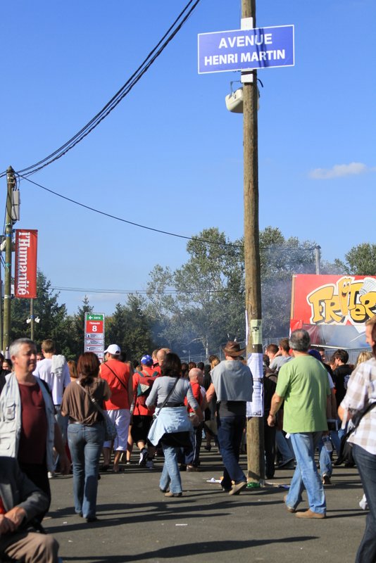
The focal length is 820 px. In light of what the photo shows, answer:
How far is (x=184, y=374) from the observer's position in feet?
48.4

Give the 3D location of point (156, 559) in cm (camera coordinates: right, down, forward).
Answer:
(-26, 231, 683)

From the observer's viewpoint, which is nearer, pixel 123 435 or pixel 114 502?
pixel 114 502

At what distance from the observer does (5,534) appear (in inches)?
189

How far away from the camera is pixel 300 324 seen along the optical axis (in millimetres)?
26781

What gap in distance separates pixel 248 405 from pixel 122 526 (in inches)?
120

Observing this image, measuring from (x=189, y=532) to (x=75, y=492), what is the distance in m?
1.60

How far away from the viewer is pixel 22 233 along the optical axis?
98.0ft

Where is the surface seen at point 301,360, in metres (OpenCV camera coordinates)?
(1.21, 0.84, 8.76)

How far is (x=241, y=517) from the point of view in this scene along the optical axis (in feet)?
28.3

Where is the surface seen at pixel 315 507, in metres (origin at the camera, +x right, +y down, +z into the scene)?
(1.31, 2.33, 8.50)

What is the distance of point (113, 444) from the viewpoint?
14516 millimetres

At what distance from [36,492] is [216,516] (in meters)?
4.18

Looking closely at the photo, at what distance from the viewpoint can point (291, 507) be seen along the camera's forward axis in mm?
8844

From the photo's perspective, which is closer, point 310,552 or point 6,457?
point 6,457

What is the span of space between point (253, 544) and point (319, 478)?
141 centimetres

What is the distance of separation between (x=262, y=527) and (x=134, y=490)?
3303mm

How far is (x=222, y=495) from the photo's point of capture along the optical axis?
10391mm

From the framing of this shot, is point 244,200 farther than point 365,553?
Yes

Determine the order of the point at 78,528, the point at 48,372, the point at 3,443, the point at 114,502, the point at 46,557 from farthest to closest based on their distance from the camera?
the point at 48,372
the point at 114,502
the point at 78,528
the point at 3,443
the point at 46,557

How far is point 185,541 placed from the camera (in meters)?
7.54

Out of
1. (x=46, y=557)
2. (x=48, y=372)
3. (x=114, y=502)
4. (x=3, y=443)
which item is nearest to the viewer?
(x=46, y=557)

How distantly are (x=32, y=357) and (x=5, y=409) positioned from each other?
464mm
